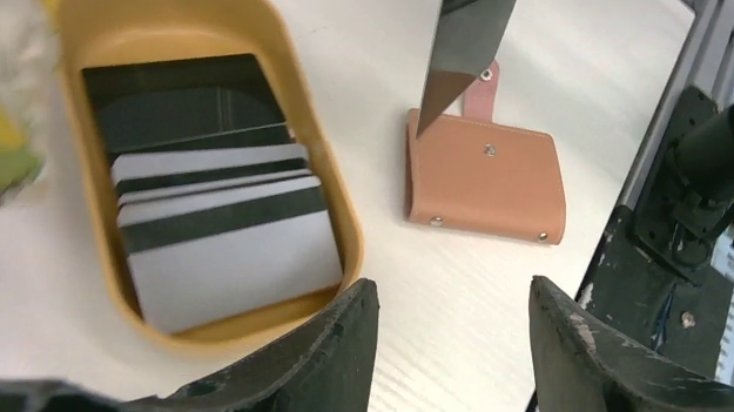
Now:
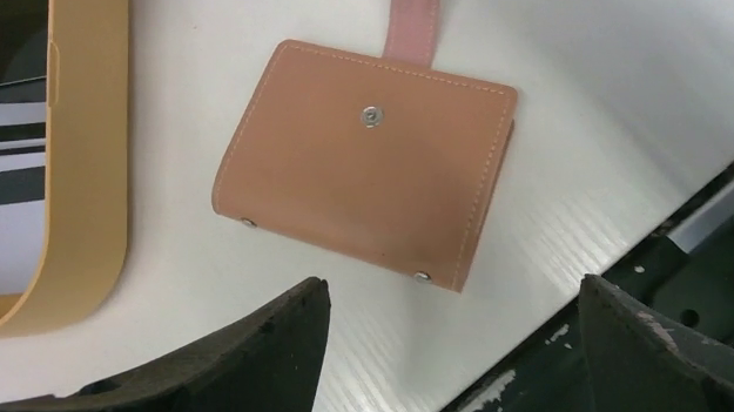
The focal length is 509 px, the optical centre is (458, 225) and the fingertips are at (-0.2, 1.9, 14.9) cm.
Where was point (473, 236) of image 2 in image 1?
[564, 210]
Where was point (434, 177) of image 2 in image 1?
[535, 181]
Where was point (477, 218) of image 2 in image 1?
[563, 199]
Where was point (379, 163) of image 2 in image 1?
[504, 175]
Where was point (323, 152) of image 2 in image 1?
[471, 171]
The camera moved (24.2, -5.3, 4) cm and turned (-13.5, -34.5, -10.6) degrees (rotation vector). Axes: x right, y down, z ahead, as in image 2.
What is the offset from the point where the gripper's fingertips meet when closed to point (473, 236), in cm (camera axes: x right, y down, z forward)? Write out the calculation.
Same point in image 1: (564, 210)
Lens distortion: small
Corrected for the turn = (564, 210) rotated by (13.5, 34.5, 10.6) degrees = (1020, 118)
Shift in x = 1020 - 473 = 547 px
Pixels from centre = 1020 - 458 = 562 px
Depth = (focal length * move right - pixels from centre * move ahead) / shift = (509 * 24.2 - 562 * 4) / 547 = (12317.8 - 2248) / 547 = 10069.8 / 547 = 18.4 cm
Right of the camera = (x - centre x) * depth / focal length = (473 - 458) * 18.4 / 509 = 0.5 cm
Down from the camera = (y - centre y) * depth / focal length = (236 - 225) * 18.4 / 509 = 0.4 cm
Offset = (right, down, depth) - fingertips = (0.5, 0.4, 18.4) - (-0.2, 1.9, 14.9) = (0.7, -1.5, 3.5) cm
Between the fingers? no
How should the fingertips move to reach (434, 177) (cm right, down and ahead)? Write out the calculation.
Same point in image 1: (535, 181)
Lens distortion: small
Corrected for the turn = (535, 181) rotated by (13.5, 34.5, 10.6) degrees = (979, 70)
Shift in x = 979 - 434 = 545 px
Pixels from centre = 979 - 458 = 521 px
Depth = (focal length * move right - pixels from centre * move ahead) / shift = (509 * 24.2 - 521 * 4) / 545 = (12317.8 - 2084) / 545 = 10233.8 / 545 = 18.8 cm
Right of the camera = (x - centre x) * depth / focal length = (434 - 458) * 18.8 / 509 = -0.9 cm
Down from the camera = (y - centre y) * depth / focal length = (177 - 225) * 18.8 / 509 = -1.8 cm
Offset = (right, down, depth) - fingertips = (-0.9, -1.8, 18.8) - (-0.2, 1.9, 14.9) = (-0.7, -3.7, 3.9) cm
Between the fingers? no
